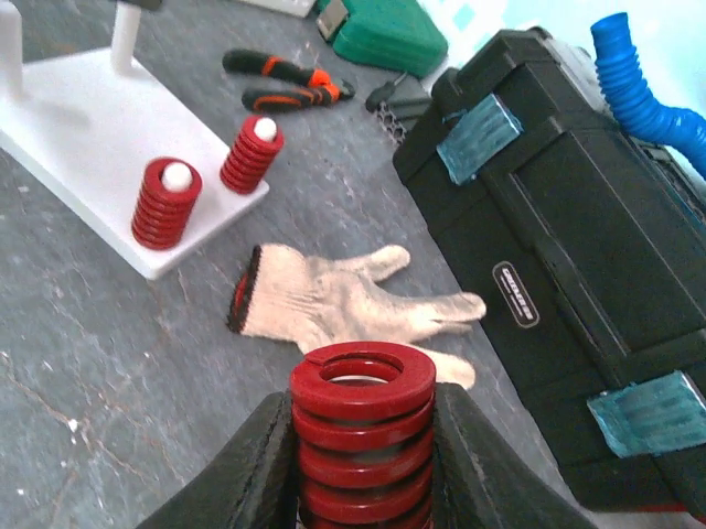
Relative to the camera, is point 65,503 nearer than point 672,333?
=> yes
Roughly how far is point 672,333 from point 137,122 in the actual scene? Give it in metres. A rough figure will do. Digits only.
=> 0.39
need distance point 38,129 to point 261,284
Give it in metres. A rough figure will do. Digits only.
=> 0.16
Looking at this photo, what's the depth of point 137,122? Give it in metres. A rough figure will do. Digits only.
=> 0.30
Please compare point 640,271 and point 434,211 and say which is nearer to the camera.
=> point 640,271
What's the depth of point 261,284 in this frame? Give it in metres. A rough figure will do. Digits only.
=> 0.28
